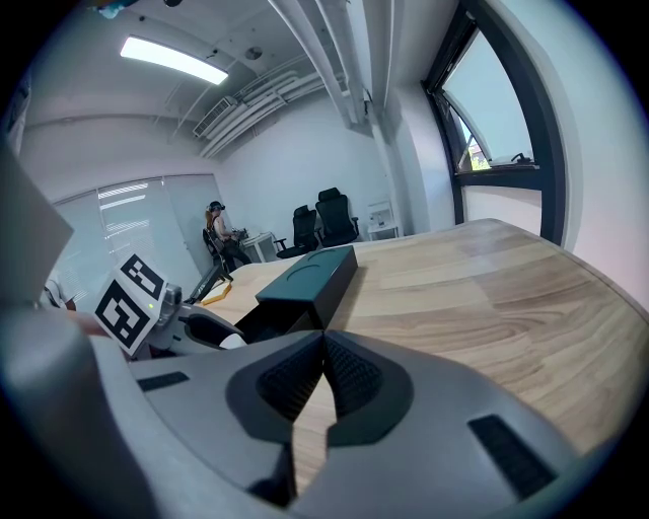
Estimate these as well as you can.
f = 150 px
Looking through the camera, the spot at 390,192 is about 1.78 meters away.
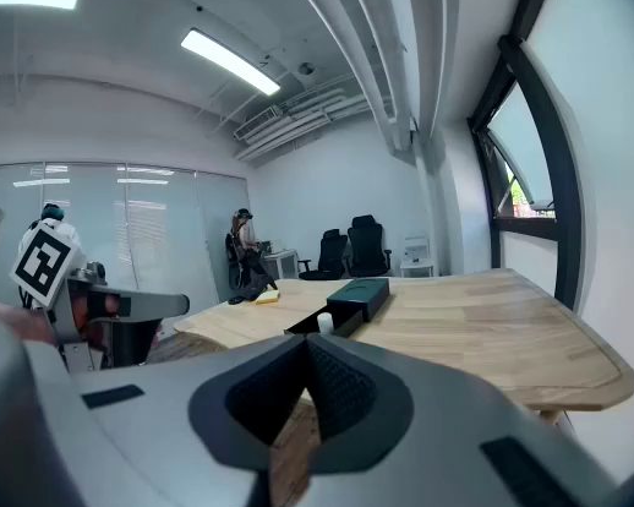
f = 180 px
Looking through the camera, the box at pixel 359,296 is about 0.60 meters away.
